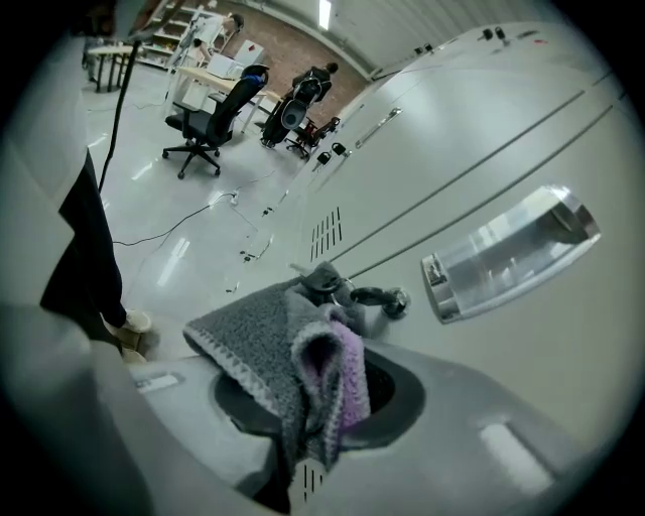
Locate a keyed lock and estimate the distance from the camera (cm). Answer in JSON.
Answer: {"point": [381, 297], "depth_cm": 9.9}
